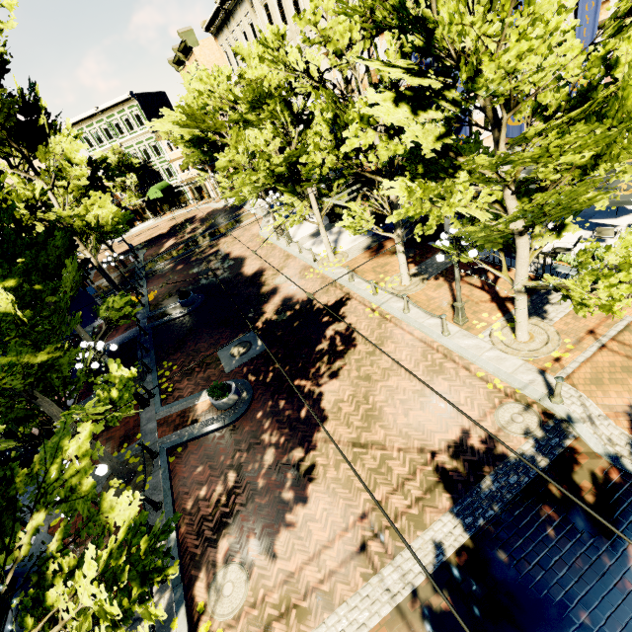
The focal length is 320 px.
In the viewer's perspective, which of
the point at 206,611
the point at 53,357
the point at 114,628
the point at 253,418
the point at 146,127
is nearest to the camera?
the point at 114,628

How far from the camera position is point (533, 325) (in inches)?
400

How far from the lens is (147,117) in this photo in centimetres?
4138

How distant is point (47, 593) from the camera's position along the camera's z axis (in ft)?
15.2

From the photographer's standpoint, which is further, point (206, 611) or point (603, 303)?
point (206, 611)

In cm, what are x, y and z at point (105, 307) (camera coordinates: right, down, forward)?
(-870, -35, 1304)

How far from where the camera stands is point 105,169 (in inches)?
739

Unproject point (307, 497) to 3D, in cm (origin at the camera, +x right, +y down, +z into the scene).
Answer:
(-22, 479, 836)

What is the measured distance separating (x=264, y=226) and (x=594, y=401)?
24.7 metres

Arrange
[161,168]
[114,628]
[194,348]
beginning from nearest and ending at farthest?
1. [114,628]
2. [194,348]
3. [161,168]

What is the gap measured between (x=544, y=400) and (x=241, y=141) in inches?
809

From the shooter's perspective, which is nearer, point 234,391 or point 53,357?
point 53,357

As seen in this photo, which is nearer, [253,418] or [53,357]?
[53,357]

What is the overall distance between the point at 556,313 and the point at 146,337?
19329mm

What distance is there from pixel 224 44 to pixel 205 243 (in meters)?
15.4

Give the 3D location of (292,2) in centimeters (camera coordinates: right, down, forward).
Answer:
(-112, -1513, 1525)

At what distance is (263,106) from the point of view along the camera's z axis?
12320mm

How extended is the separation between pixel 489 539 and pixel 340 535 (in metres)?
3.19

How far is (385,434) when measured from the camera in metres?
9.05

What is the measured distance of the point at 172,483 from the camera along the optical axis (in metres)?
10.1

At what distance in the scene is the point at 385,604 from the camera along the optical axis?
6238 millimetres

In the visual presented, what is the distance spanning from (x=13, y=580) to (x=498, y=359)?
15.3m

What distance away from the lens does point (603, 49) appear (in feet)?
17.7
